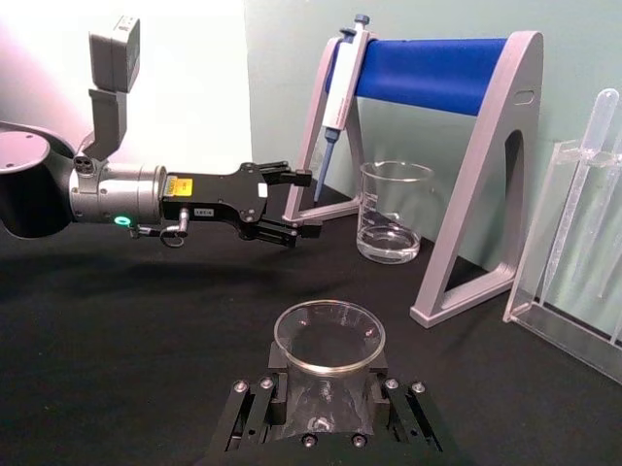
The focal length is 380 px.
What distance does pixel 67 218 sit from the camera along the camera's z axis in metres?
0.35

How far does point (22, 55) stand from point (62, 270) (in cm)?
62.1

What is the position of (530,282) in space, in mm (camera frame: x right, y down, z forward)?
(227, 50, 390)

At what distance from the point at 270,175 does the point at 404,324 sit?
208mm

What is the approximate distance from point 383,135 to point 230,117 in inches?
21.80

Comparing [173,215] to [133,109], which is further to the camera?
[133,109]

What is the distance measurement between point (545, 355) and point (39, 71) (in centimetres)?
105.1

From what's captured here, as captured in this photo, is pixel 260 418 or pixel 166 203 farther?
pixel 166 203

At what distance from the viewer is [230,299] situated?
423 millimetres

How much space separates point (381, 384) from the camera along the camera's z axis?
0.14 metres

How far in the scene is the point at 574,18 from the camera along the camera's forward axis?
35.7 cm

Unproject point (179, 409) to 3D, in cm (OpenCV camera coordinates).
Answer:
(-9.9, 13.5, 29.2)

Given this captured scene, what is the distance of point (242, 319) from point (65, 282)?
228 mm

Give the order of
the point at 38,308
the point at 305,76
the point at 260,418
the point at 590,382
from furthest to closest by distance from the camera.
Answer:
the point at 305,76, the point at 38,308, the point at 590,382, the point at 260,418

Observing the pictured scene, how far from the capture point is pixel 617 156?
303mm

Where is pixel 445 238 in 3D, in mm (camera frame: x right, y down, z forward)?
(132, 5, 368)

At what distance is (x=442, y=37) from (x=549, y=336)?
375mm

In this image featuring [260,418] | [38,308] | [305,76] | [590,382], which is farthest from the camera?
[305,76]

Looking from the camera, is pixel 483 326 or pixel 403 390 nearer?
pixel 403 390

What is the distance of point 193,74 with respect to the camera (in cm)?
95.1

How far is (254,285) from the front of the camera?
1.470 feet

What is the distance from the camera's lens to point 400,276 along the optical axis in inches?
18.72

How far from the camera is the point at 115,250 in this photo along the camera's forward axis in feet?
1.71
